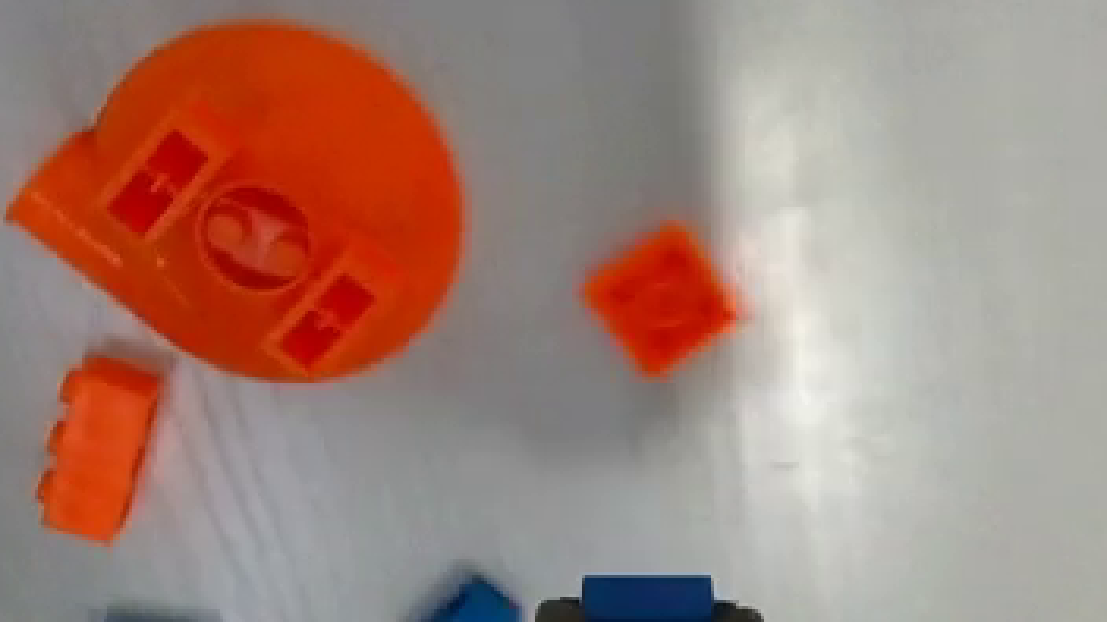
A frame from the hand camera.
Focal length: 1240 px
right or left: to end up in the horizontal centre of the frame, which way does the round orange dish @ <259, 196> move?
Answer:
Right.
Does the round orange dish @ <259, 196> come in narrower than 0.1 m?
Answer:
Yes.
